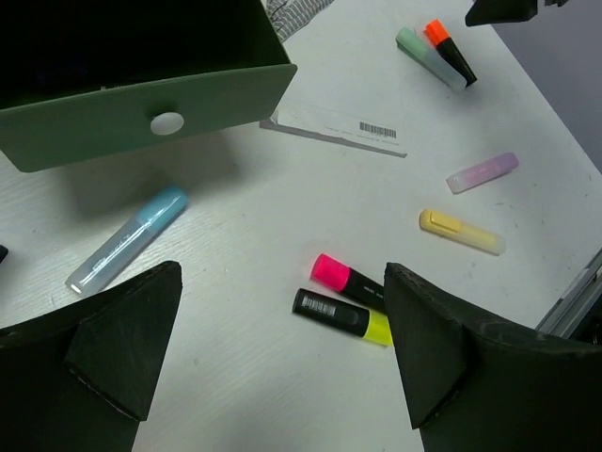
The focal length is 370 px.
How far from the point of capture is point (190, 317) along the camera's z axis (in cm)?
31.6

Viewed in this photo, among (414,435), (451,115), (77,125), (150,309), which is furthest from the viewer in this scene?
(451,115)

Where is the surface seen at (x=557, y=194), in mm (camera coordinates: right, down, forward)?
(379, -51, 526)

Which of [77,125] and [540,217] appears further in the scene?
[540,217]

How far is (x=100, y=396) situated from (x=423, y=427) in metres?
0.087

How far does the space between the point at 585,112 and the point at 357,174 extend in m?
0.453

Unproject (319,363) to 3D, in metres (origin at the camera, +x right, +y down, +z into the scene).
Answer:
(0.024, 0.125, 0.342)

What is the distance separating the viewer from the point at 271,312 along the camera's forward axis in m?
0.341

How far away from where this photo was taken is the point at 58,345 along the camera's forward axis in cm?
7.4

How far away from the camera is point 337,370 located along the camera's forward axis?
346mm

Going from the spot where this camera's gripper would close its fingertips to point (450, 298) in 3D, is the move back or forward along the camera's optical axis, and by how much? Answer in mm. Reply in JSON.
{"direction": "back", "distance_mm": 46}

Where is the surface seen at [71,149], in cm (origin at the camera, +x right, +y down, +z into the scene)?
(-13.9, -5.0, 22.8)

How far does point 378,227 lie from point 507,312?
0.191m

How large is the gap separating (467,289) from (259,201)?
0.261 m

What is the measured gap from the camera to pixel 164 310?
13.1 centimetres

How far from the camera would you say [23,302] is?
0.279 meters

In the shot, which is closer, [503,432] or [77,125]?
[503,432]

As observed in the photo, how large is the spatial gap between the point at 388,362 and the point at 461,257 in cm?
15.9

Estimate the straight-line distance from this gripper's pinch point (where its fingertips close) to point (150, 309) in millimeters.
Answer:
52

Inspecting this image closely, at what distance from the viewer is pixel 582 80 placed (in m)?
0.575

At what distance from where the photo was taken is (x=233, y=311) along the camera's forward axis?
1.082 ft

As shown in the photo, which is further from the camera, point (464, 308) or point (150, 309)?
point (150, 309)

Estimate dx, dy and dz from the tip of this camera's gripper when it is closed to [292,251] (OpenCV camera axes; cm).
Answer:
(0.4, 0.5, 21.6)

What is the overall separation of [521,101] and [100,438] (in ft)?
2.182

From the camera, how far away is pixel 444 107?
499 mm

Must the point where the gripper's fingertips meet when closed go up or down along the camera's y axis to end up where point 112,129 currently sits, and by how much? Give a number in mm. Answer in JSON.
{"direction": "up", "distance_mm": 78}

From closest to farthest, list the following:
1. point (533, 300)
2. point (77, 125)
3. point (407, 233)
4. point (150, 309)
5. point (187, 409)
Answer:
point (150, 309), point (77, 125), point (187, 409), point (407, 233), point (533, 300)
